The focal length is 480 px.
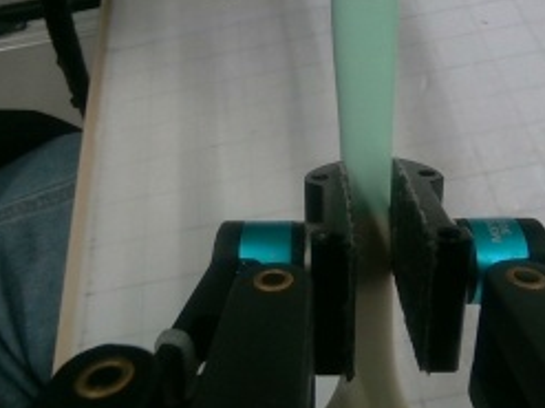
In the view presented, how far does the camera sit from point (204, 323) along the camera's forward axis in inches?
2.81

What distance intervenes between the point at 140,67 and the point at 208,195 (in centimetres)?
9.3

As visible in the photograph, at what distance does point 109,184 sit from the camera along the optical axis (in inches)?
8.78

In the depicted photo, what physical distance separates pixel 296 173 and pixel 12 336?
0.205 meters

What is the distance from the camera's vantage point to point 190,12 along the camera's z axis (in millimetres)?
271

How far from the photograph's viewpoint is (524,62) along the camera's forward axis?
20.8 cm

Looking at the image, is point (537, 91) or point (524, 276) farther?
point (537, 91)

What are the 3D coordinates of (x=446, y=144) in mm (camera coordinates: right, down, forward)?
(74, -25, 196)

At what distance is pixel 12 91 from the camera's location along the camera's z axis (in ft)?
4.157

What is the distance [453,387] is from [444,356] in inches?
3.53

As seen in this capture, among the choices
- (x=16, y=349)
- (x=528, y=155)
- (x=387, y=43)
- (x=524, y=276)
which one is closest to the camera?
(x=524, y=276)

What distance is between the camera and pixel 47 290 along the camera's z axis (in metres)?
0.306

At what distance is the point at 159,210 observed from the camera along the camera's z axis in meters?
0.210

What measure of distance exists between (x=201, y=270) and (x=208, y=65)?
0.365 feet

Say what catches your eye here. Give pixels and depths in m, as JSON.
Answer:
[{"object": "utensil", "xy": [367, 54], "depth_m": 0.098}]

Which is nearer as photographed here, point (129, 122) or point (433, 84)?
point (433, 84)

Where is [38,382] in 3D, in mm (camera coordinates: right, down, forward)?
(-134, 103, 295)

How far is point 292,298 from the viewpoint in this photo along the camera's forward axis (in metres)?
0.065
